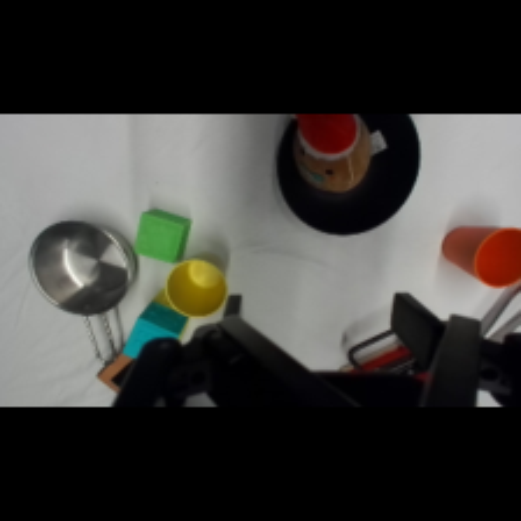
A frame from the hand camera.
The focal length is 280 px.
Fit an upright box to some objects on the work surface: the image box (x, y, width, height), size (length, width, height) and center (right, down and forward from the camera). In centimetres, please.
- metal pan: [28, 221, 109, 142], [18.3, 13.3, 4.2], [-25.9, 3.7, 42.3] cm
- yellow cup: [165, 260, 63, 59], [8.2, 6.3, 6.2], [-9.0, 4.0, 41.7] cm

